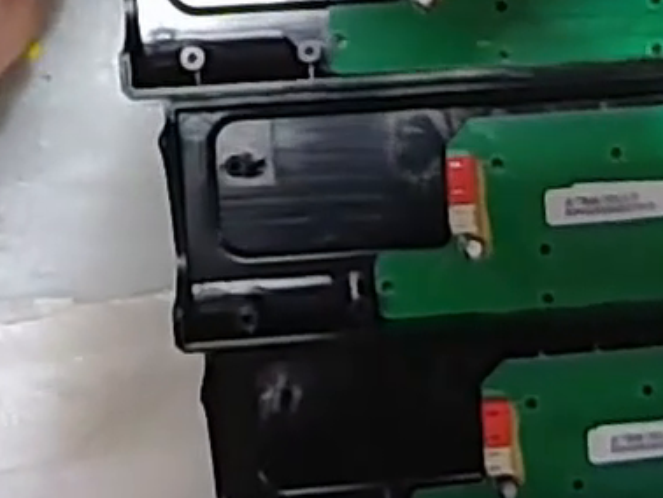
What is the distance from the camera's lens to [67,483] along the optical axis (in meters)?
0.337

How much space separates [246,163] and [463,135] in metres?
0.062

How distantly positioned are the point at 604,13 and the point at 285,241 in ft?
0.361

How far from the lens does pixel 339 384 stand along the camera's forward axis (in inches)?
13.09

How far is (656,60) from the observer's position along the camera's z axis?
0.311m

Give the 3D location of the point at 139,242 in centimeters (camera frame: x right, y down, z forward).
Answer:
(-5.3, -0.2, 32.4)

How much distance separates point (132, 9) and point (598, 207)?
141 millimetres

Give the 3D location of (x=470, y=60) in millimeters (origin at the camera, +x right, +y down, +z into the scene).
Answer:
(38, -52, 311)

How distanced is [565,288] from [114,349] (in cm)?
12.7

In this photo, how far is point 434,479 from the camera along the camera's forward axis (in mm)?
330

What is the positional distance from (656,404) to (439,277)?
0.073 m

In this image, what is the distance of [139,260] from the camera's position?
0.326 m

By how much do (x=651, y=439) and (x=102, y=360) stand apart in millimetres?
157

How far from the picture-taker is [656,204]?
316mm

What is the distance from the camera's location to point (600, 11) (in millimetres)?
308

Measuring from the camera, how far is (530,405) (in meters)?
0.324

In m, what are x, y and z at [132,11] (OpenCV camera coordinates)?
(-0.054, -0.065, 0.316)

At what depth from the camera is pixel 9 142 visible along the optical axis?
328 mm
